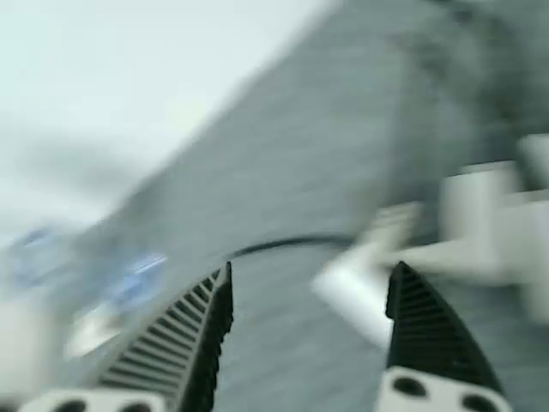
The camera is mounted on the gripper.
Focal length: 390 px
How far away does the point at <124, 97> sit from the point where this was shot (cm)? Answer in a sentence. From the lens, the point at <124, 97> is about 45.4 cm away.
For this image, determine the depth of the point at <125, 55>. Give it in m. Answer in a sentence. The distance between the lens and the point at <125, 55> is 0.415 m.
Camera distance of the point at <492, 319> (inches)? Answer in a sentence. The point at <492, 319> sits 7.3 in from the camera.
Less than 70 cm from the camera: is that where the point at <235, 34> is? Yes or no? yes
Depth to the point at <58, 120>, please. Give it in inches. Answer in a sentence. The point at <58, 120> appears at a camera distance of 18.3 in.
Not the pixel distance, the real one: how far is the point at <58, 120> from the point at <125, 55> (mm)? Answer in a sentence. Measured in 3D, the distance from the point at <58, 120> to the point at <125, 55> is 123 mm.
